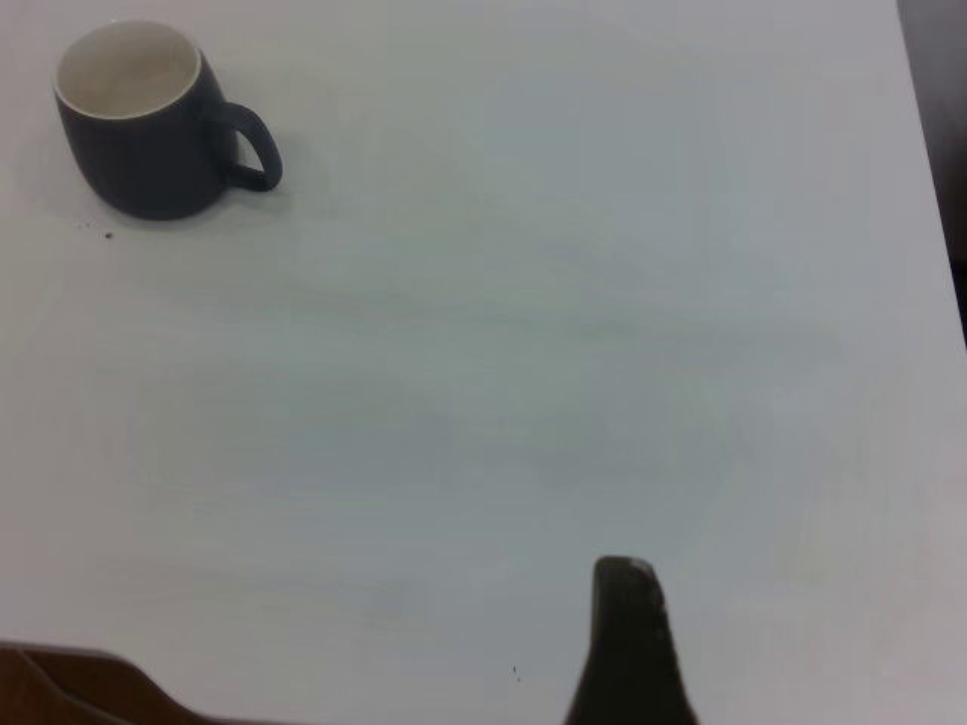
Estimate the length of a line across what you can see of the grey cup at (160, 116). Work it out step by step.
Physical size: about 9.1 cm
Endpoints: (69, 147), (223, 96)
Size in pixels = sqrt((223 - 69)^2 + (147 - 96)^2) = 162 px
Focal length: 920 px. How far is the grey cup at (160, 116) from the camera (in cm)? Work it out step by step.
Depth = focal length * physical size / size in pixels = 920 * 9.1 / 162 = 51.7 cm
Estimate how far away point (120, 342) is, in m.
0.535
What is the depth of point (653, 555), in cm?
48.0
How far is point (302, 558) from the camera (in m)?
0.475
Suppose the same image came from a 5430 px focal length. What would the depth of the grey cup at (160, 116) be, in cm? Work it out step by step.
Depth = focal length * physical size / size in pixels = 5430 * 9.1 / 162 = 305.0 cm
